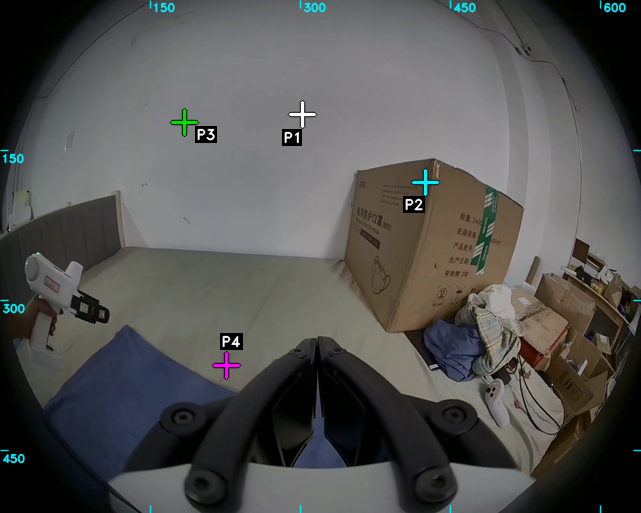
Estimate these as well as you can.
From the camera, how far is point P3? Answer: 68.9 centimetres
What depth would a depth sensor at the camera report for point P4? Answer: 34.2 centimetres
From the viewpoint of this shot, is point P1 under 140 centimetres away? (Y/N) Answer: Y
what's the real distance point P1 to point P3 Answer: 67.1 centimetres
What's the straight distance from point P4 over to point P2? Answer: 62.7 centimetres
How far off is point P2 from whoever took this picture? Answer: 39.6 centimetres
